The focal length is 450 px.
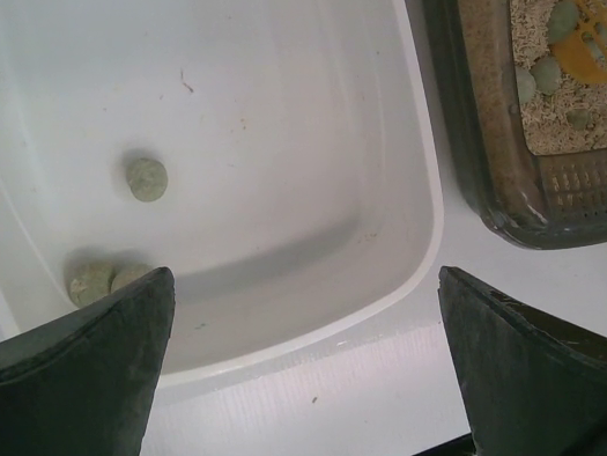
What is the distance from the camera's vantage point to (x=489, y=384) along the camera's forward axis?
108 millimetres

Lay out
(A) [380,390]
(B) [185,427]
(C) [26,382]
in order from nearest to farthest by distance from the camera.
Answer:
(C) [26,382], (B) [185,427], (A) [380,390]

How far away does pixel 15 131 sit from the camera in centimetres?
30.4

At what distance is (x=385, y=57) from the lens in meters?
0.308

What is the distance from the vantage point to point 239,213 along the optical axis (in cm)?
34.5

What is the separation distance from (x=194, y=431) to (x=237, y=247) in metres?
0.146

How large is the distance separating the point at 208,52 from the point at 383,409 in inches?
12.69

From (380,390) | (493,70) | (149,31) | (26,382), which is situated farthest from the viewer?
(380,390)

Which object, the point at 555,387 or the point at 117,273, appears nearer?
the point at 555,387

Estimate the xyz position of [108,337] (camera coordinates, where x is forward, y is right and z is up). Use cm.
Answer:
(10.2, -4.4, -2.5)

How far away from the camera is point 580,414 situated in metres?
0.072

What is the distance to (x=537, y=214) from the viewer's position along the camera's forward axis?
0.316 meters

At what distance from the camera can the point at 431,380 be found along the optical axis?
39.6cm

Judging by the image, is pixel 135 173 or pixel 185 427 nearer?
pixel 135 173

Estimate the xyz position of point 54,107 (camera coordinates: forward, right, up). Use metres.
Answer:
(0.310, -0.172, 0.083)

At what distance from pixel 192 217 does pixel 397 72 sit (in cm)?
17.9

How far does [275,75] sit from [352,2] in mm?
77

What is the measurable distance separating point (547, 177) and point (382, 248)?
0.437ft

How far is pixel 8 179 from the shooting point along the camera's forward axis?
296 mm

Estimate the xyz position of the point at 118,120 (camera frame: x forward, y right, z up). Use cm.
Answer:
(32.1, -13.2, 7.6)

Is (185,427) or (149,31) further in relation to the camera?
(185,427)

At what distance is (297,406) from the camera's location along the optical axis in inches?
14.49

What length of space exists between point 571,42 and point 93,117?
384 millimetres
